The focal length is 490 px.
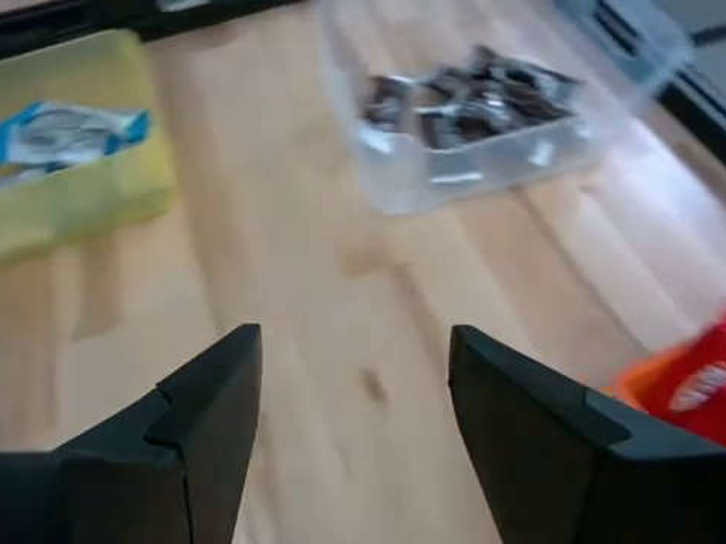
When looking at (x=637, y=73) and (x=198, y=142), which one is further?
(x=198, y=142)

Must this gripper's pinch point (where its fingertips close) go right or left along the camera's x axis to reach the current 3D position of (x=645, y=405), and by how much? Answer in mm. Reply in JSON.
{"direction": "right", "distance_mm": 124}

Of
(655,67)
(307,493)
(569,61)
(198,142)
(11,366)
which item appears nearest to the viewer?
(307,493)

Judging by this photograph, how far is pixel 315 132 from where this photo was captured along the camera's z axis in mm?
371

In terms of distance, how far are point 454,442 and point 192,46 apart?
39.3cm

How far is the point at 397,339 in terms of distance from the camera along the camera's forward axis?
11.29 inches

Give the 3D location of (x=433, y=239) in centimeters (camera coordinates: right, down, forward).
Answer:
(4.4, -2.1, 32.2)

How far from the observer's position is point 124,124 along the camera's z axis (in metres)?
0.333

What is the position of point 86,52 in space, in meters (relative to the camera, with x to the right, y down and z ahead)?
(-0.200, -0.160, 0.337)

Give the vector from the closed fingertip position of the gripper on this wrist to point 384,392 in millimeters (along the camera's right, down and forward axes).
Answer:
(11, 48, 161)

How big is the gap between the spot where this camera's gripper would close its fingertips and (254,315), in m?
0.196

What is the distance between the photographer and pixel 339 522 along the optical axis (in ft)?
0.780

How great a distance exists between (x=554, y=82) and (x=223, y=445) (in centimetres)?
37.4

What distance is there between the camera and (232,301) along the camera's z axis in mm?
297

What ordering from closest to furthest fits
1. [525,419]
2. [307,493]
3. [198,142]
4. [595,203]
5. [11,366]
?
[525,419] < [307,493] < [11,366] < [595,203] < [198,142]

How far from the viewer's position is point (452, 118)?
0.347 meters

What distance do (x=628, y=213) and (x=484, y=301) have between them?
0.119 m

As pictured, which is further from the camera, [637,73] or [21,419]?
[637,73]

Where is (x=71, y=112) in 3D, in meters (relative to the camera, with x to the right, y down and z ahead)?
(-0.206, -0.113, 0.328)

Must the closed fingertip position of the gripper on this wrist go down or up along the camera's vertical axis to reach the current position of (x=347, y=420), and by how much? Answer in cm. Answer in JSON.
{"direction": "down", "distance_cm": 6.1}

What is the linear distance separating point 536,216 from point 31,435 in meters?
0.331

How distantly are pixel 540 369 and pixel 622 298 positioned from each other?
0.809ft

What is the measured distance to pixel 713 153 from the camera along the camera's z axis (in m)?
0.358

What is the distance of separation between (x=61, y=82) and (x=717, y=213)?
0.464 meters

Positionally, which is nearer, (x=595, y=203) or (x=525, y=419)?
(x=525, y=419)

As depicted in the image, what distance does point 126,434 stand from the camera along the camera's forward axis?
5.8 cm

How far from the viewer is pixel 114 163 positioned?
282mm
